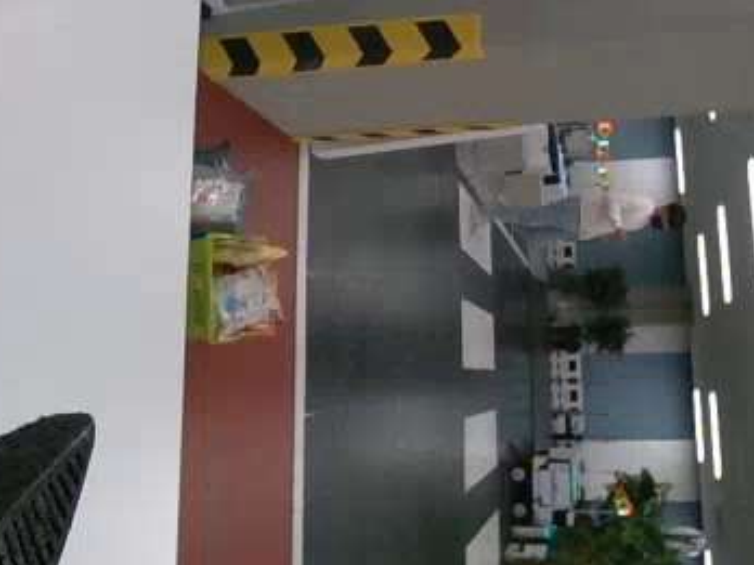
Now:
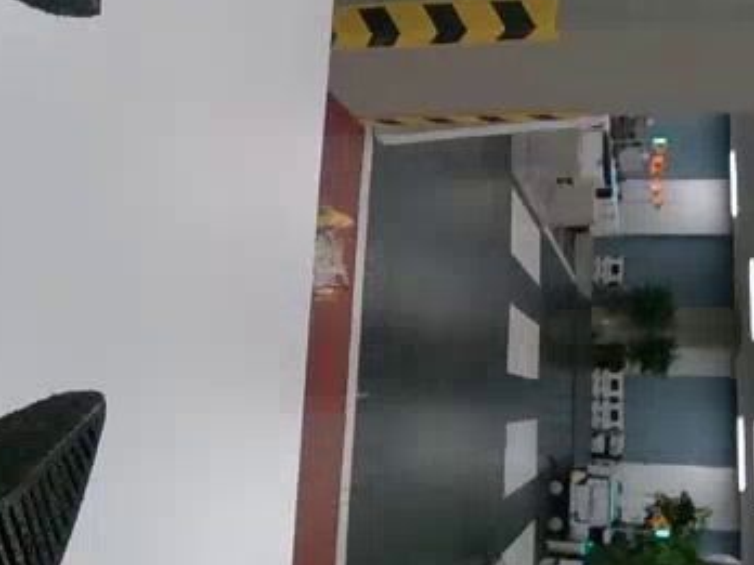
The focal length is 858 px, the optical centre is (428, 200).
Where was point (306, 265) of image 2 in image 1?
[175, 427]
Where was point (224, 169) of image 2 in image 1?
[62, 375]
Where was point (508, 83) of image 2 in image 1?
[439, 98]
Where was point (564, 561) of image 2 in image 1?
[529, 546]
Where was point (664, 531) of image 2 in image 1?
[625, 510]
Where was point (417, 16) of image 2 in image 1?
[341, 39]
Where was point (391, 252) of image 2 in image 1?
[334, 265]
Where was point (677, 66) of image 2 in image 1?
[605, 76]
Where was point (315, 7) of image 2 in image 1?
[171, 157]
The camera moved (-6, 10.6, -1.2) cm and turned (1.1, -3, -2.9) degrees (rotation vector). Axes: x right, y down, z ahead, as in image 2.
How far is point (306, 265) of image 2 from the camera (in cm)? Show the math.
Match in image 1: (175, 427)
Lens distortion: small
With the camera's turn undone = (175, 427) rotated by (-1.1, 3, 2.9) degrees = (211, 429)
Disparity in y = 429 - 265 = 164 px
Pixels from centre = 429 - 200 = 229 px
Depth = (focal length * move down - pixels from centre * move ahead) / disparity = (858 * 10.6 - 229 * (-1.2)) / 164 = (9094.8 - (-274.8)) / 164 = 9369.6 / 164 = 57.1 cm
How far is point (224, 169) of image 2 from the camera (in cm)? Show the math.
Match in image 1: (62, 375)
Lens distortion: small
With the camera's turn undone = (62, 375) rotated by (-1.1, 3, 2.9) degrees = (104, 371)
Disparity in y = 371 - 169 = 202 px
Pixels from centre = 371 - 200 = 171 px
Depth = (focal length * move down - pixels from centre * move ahead) / disparity = (858 * 10.6 - 171 * (-1.2)) / 202 = (9094.8 - (-205.2)) / 202 = 9300 / 202 = 46.0 cm
